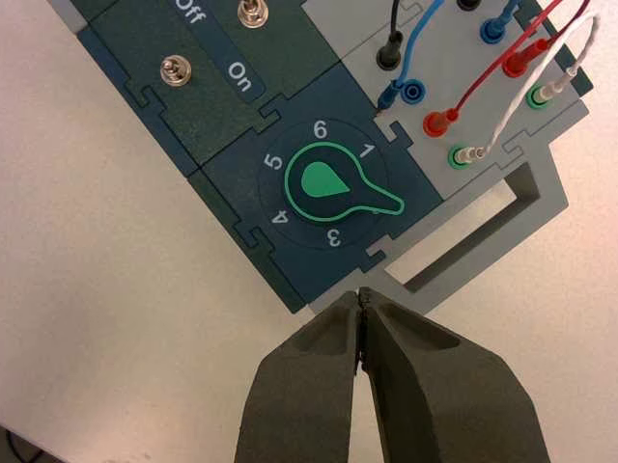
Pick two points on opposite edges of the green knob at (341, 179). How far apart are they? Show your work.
Actual size ~ 3.7 cm
Endpoints: (338, 144), (346, 215)
Size in pixels = sqrt((346 - 338)**2 + (215 - 144)**2) = 71 px
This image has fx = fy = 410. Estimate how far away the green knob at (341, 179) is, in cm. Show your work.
Depth = focal length * actual size / size in pixels = 410 * 3.7 / 71 = 21.4 cm
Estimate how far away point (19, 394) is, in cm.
32.4
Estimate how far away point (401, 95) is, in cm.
23.1
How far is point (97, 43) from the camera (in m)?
0.226
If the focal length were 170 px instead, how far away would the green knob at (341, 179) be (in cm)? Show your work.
Depth = focal length * actual size / size in pixels = 170 * 3.7 / 71 = 8.9 cm
